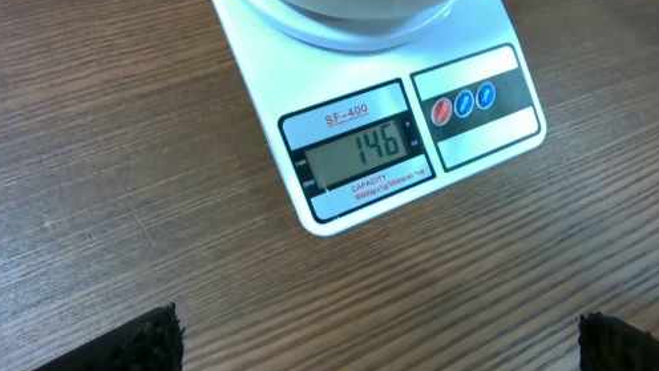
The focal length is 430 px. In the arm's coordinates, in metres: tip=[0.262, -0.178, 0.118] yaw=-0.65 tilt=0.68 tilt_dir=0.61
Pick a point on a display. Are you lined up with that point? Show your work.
Display: pixel (368, 148)
Going straight down, the gripper lands at: (329, 292)
Offset right in the picture: about 0.016 m
Offset up in the picture: about 0.072 m
Picture right, in the arm's axes = (cos(yaw), sin(yaw)) = (cos(-0.65), sin(-0.65)) = (0.796, -0.605)
Picture up, in the arm's axes = (-sin(yaw), cos(yaw)) = (0.605, 0.796)
Move = offset right * picture right + offset up * picture up = 0.016 * (0.796, -0.605) + 0.072 * (0.605, 0.796) = (0.056, 0.048) m
Target = tip + move = (0.262, -0.178) + (0.056, 0.048) = (0.318, -0.130) m
Length of the move = sqrt(0.056^2 + 0.048^2) = 0.074 m
Lined up (within 0.02 m)? 0.074 >= 0.02, so no
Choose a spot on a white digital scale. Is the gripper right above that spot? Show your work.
White digital scale: pixel (400, 108)
Going straight down, the gripper lands at: (329, 292)
Offset right in the picture: about 0.031 m
Offset up in the picture: about 0.094 m
Picture right, in the arm's axes = (cos(yaw), sin(yaw)) = (cos(-0.65), sin(-0.65)) = (0.796, -0.605)
Picture up, in the arm's axes = (-sin(yaw), cos(yaw)) = (0.605, 0.796)
Move = offset right * picture right + offset up * picture up = 0.031 * (0.796, -0.605) + 0.094 * (0.605, 0.796) = (0.082, 0.056) m
Target = tip + move = (0.262, -0.178) + (0.082, 0.056) = (0.344, -0.122) m
Length of the move = sqrt(0.082^2 + 0.056^2) = 0.099 m
Lined up (within 0.02 m)? 0.099 >= 0.02, so no
